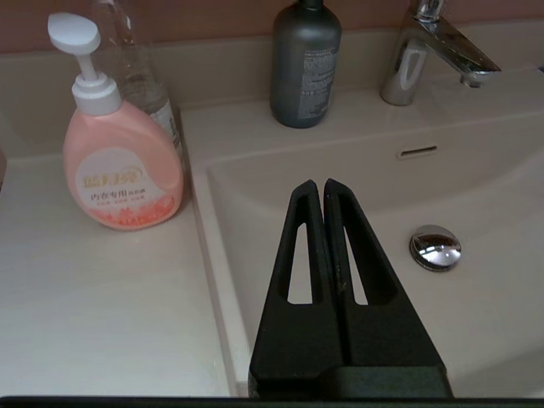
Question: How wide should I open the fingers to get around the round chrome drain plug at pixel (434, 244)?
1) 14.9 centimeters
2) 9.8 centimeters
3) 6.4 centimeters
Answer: 3

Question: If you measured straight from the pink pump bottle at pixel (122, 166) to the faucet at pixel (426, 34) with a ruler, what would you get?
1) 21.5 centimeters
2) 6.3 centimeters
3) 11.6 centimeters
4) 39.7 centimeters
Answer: 4

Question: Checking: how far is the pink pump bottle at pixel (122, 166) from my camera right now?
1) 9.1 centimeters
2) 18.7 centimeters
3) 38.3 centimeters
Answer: 3

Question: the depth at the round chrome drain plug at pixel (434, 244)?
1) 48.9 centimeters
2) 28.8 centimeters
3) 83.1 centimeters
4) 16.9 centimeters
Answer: 1

